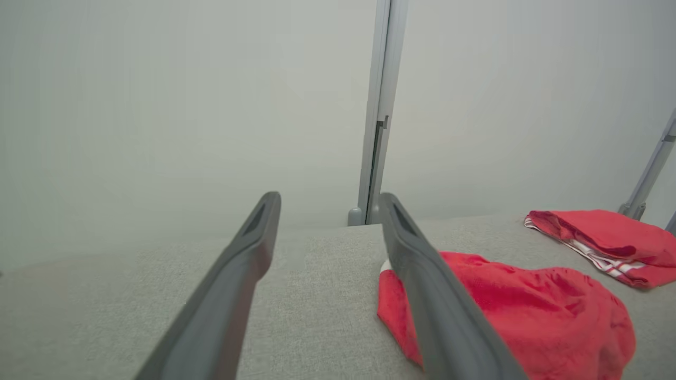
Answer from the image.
- Work out whether the surface at [548, 246] or the garment located at [528, 311] is the more distant one.
- The surface at [548, 246].
- Distance of the surface at [302, 193] from camera < 300mm?
- No.
- Which is nearer to us in this shot, the surface at [589, 92] or the surface at [580, 243]?
- The surface at [580, 243].
- Estimate the true distance between the garment located at [528, 311] and the surface at [580, 243]. (Unit: mm) A rough figure will do.
- 301mm.
